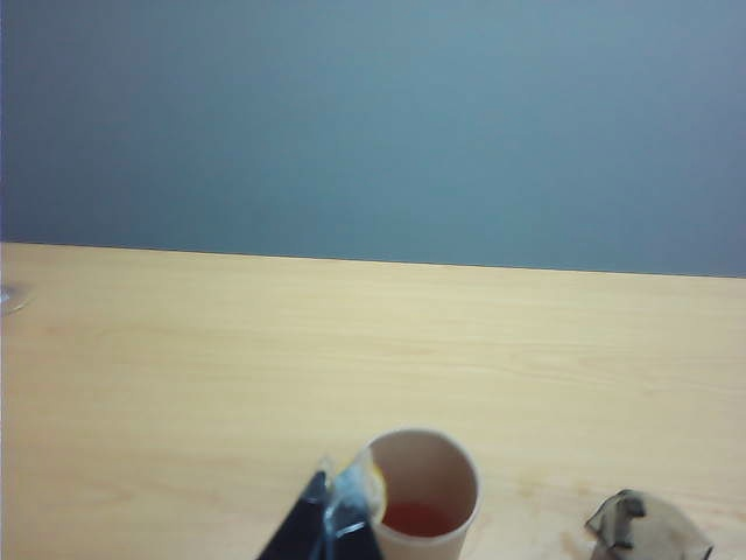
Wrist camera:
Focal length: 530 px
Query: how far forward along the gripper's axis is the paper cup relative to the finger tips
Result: 6.7 inches
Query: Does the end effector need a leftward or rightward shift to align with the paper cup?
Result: Right
